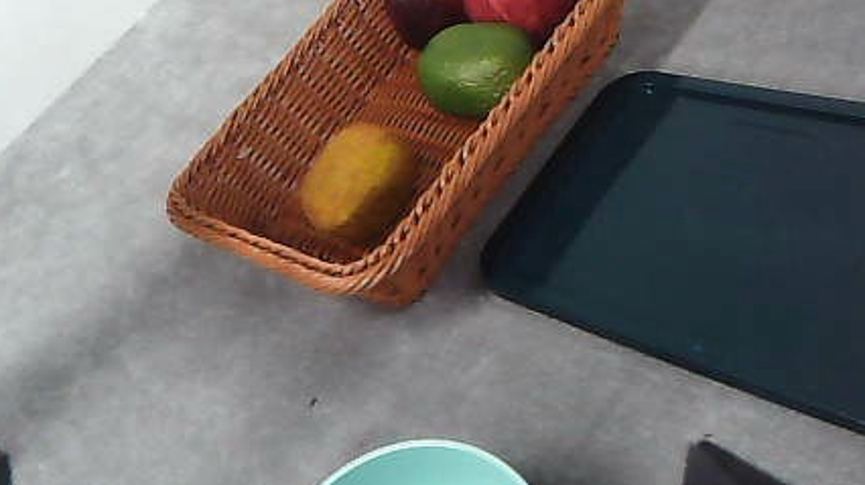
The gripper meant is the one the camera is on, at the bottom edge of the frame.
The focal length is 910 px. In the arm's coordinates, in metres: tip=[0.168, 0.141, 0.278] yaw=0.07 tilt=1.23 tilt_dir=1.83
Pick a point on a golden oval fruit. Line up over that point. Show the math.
Golden oval fruit: pixel (362, 181)
Going straight down, the gripper lands: below the picture
Error right in the picture ~ -0.088 m
Error up in the picture ~ 0.316 m
Picture right, in the arm's axes = (cos(yaw), sin(yaw)) = (cos(0.07), sin(0.07)) = (0.998, 0.070)
Picture up, in the arm's axes = (-sin(yaw), cos(yaw)) = (-0.070, 0.998)
Move = error right * picture right + error up * picture up = -0.088 * (0.998, 0.070) + 0.316 * (-0.070, 0.998) = (-0.110, 0.309) m
Goal = tip + move = (0.168, 0.141) + (-0.110, 0.309) = (0.058, 0.450) m
Length of the move = sqrt((-0.110)**2 + 0.309**2) = 0.328 m
Lined up to begin with (within 0.02 m)? 0.328 >= 0.02, so no
